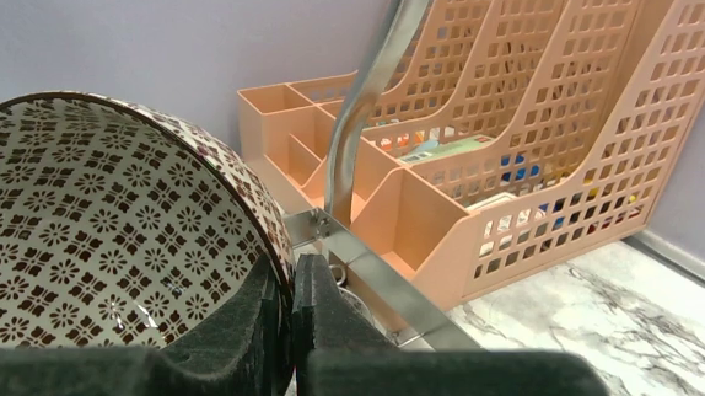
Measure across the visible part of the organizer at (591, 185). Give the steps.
Physical size ≈ 22.6 cm
Edges: (476, 39), (665, 183)
Apparent size = √((665 - 476)² + (183 - 39)²) = 238 px
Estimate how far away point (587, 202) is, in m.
0.41
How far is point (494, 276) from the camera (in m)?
0.40
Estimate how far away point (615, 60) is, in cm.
46.6
